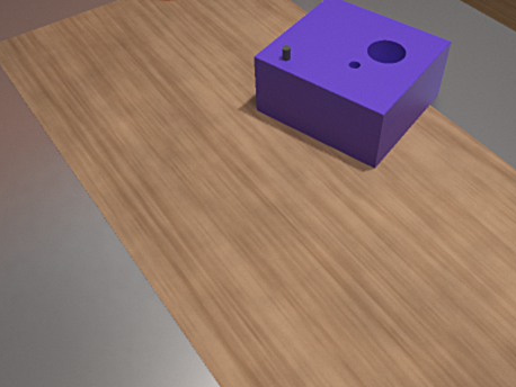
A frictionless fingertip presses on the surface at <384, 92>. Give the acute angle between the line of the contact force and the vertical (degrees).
Roughly 0°.

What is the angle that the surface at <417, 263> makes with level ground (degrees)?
Roughly 0°.

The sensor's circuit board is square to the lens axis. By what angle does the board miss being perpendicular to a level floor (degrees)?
Roughly 49°.

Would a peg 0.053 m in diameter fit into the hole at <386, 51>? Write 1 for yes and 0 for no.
0

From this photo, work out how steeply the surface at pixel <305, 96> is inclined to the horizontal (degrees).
Roughly 90°.

